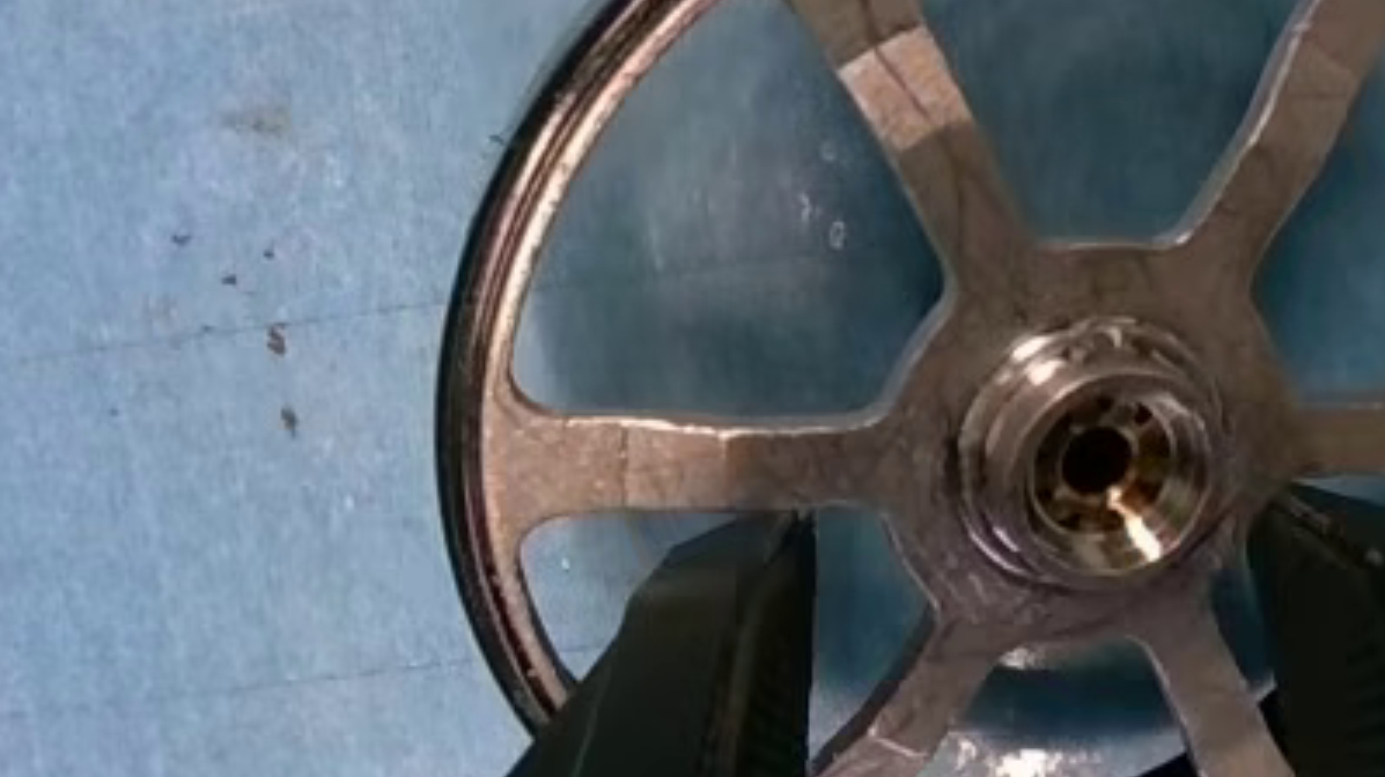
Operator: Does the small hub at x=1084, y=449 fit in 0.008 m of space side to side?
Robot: no
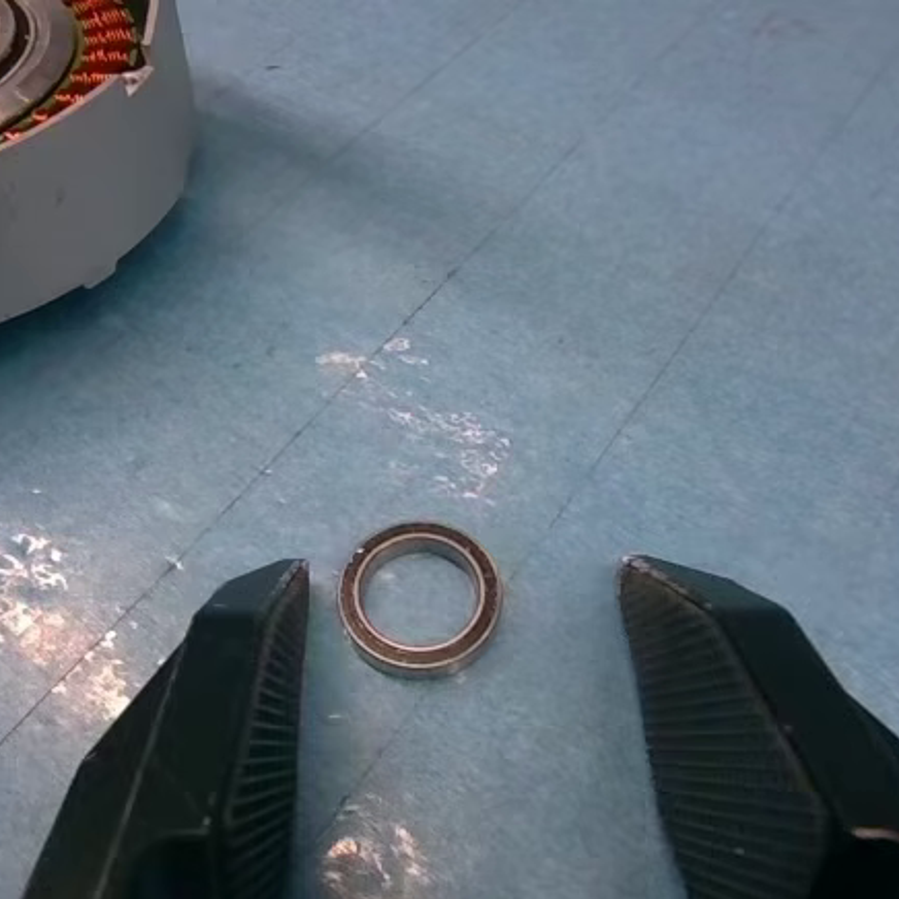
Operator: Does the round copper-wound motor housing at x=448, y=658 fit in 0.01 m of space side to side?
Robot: no
